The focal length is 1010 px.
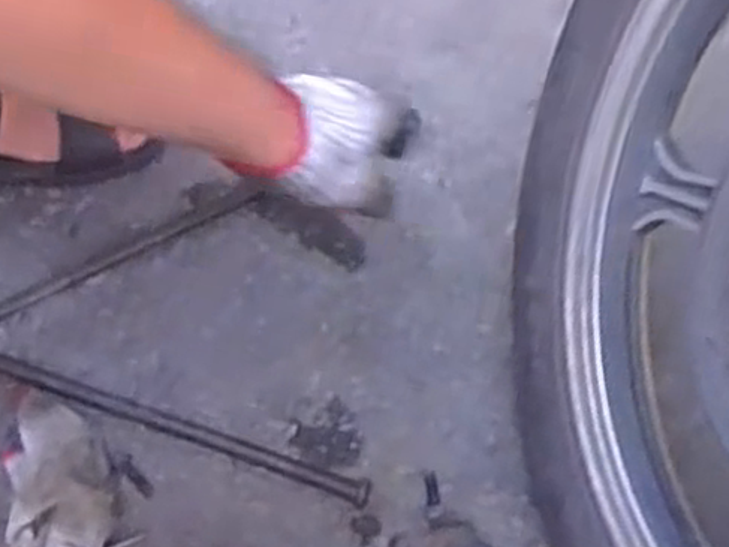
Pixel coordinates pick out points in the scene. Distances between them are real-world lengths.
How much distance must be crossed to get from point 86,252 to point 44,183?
0.216 ft

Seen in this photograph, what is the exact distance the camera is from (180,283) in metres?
0.743

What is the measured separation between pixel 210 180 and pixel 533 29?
301mm

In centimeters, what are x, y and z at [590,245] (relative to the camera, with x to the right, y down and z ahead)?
(13.5, -1.5, 63.9)

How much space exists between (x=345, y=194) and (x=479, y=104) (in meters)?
0.306

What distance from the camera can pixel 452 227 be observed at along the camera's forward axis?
0.794 metres

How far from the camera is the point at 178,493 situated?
671 mm

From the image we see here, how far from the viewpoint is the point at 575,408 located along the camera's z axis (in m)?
0.649

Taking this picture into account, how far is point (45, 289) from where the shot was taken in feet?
2.377

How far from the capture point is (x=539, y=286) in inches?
25.97

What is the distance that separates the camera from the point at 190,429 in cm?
68.9

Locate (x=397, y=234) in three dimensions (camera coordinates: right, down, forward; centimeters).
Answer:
(2.3, -2.8, 78.6)

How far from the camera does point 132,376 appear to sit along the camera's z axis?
70.7 centimetres

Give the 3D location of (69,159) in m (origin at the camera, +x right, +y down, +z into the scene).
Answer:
(-0.223, -0.085, 0.760)

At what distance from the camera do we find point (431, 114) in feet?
2.752
